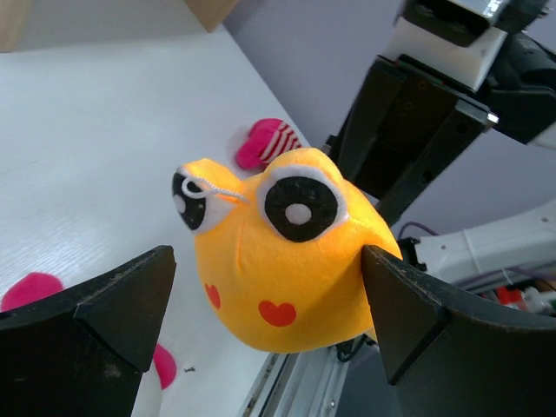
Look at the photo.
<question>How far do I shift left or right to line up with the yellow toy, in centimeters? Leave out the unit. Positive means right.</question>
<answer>+0.7</answer>
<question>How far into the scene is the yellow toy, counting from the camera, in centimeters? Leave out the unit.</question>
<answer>13.3</answer>
